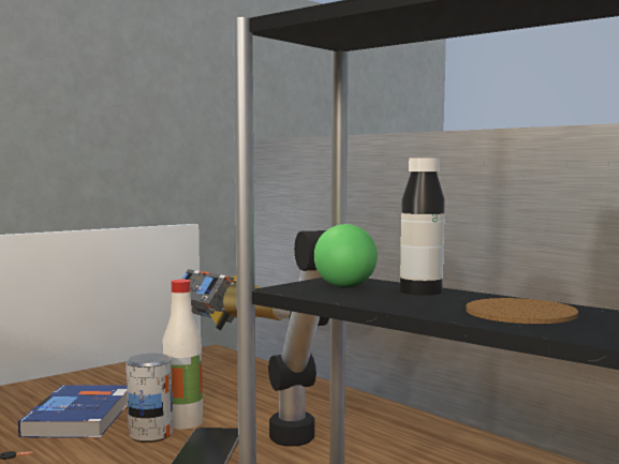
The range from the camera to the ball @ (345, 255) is 71.8 centimeters.
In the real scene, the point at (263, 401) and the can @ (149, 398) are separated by 25.7 centimeters, point to point.
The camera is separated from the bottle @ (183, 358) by 110.7 centimeters.
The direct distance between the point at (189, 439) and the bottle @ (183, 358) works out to 12.6 centimeters.
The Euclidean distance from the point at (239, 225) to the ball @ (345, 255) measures 11.1 centimeters.
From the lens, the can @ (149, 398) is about 105.0 centimeters away.
